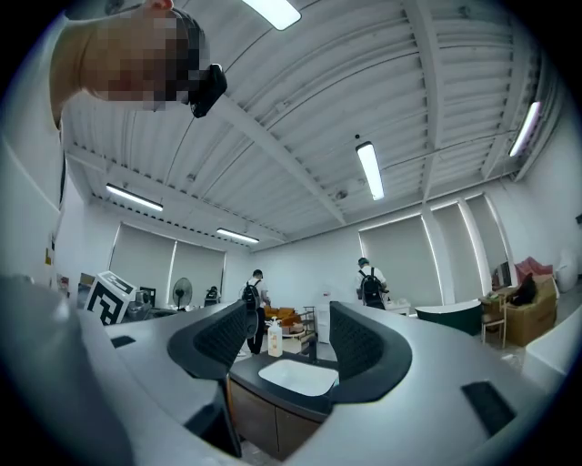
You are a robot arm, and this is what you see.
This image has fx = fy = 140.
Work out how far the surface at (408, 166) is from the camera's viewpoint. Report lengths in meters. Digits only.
1.659
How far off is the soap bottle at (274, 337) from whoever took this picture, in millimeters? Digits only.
853
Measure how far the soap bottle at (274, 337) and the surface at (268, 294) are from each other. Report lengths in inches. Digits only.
140.5
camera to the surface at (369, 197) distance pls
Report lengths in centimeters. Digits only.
250.6
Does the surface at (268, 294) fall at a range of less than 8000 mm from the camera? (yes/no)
Yes.
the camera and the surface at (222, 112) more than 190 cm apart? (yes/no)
No.
